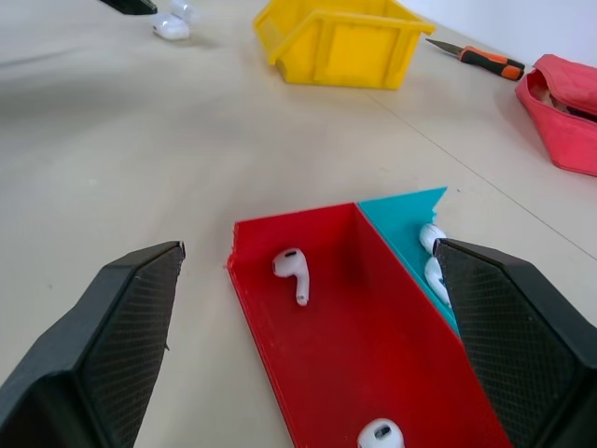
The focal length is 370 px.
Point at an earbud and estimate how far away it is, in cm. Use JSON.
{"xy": [382, 433], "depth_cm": 15.7}
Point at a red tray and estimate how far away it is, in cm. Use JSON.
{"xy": [367, 354], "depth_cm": 19.3}
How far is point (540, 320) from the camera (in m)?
0.062
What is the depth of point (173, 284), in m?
0.093
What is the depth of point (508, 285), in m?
0.070
